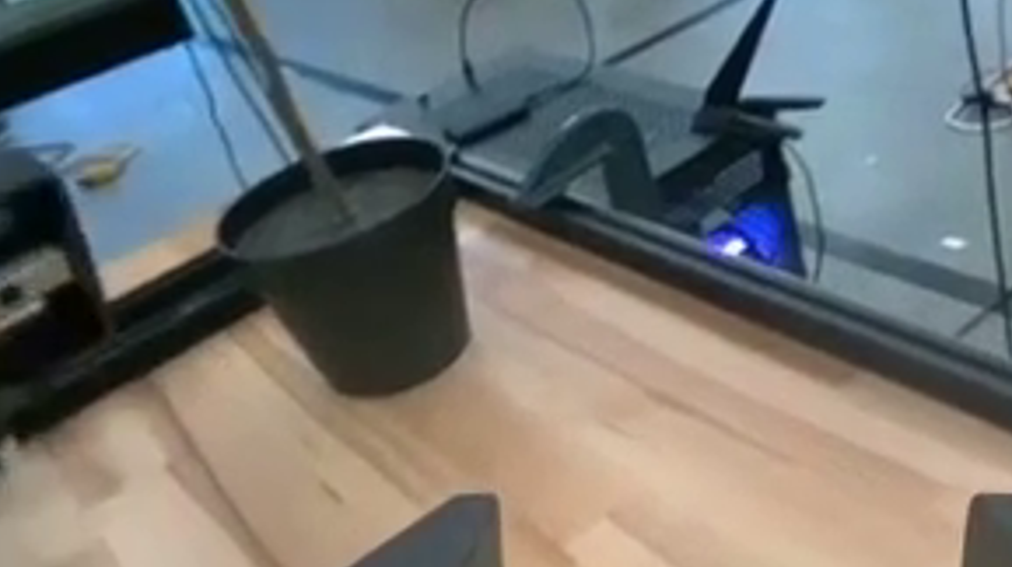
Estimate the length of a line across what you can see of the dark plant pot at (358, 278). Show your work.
Actual size ≈ 9.1 cm
Edge pixels: (274, 307), (453, 236)
Size in the image = √((453 - 274)² + (307 - 236)²) = 193 px
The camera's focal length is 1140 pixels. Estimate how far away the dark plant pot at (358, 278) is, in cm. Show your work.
Distance = focal length · actual size / size in the image = 1140 · 9.1 / 193 = 53.8 cm
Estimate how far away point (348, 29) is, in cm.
417.6
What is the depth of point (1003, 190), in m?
2.248
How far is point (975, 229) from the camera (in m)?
2.163
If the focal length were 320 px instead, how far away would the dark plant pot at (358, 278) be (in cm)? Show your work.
Distance = focal length · actual size / size in the image = 320 · 9.1 / 193 = 15.1 cm
